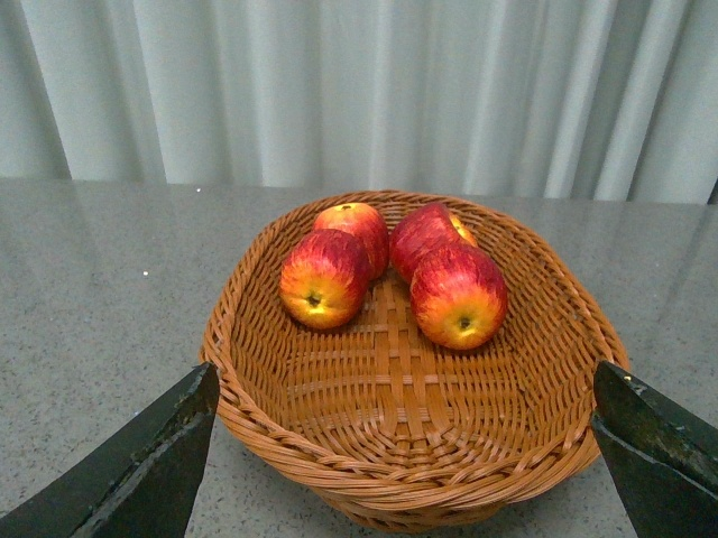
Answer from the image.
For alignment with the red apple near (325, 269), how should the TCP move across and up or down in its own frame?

Left by 3.0 cm, down by 7.8 cm.

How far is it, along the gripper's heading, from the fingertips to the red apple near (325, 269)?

About 18.7 cm.

